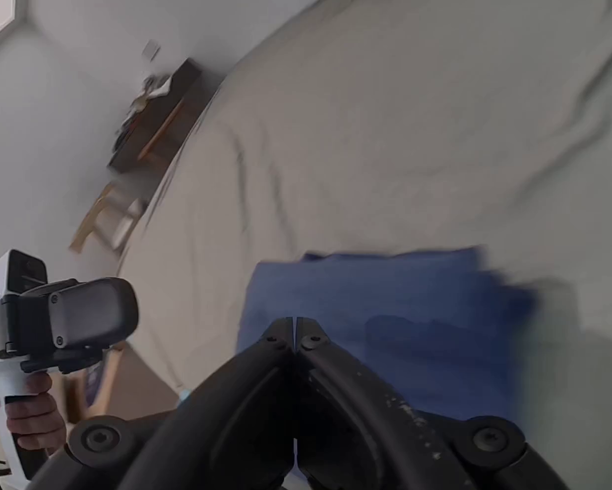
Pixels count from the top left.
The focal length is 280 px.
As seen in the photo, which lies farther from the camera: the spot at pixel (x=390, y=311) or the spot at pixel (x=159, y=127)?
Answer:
The spot at pixel (x=159, y=127)
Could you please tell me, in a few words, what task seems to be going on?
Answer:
Folding or handling a cloth
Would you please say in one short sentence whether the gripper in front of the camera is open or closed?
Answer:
The gripper appears to be closed, with its fingertips together.
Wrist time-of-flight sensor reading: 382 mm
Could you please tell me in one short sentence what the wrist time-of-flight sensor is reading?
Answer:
The wrist time-of-flight sensor is reading 382 mm.
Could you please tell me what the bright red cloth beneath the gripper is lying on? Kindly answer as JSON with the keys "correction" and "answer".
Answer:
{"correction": "The cloth is blue, not bright red.", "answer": "It is lying on a pale, wrinkled sheet."}
